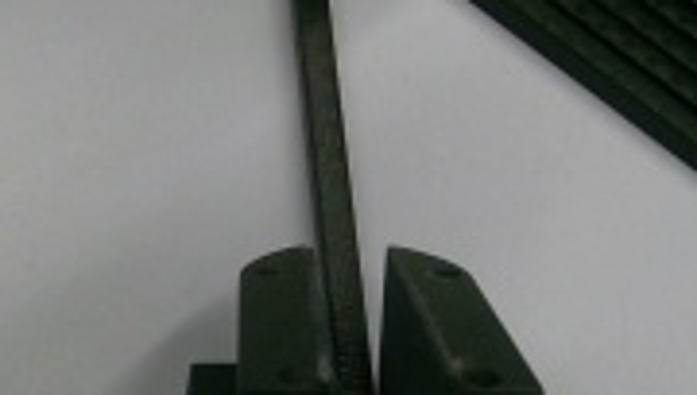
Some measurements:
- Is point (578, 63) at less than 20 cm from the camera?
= yep
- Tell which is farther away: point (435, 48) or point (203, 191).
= point (435, 48)
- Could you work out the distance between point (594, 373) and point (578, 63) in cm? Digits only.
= 5.3
